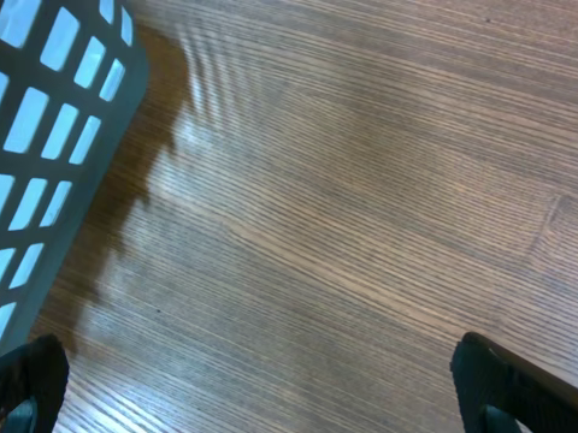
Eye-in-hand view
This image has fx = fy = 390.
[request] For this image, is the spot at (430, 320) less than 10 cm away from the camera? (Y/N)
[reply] N.
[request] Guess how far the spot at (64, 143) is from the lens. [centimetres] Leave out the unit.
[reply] 17.7
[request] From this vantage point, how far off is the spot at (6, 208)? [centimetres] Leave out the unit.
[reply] 15.8
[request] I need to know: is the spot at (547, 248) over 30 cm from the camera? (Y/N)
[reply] N.
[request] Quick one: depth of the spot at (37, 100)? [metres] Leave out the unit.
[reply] 0.148
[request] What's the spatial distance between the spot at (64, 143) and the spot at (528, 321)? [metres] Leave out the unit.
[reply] 0.258
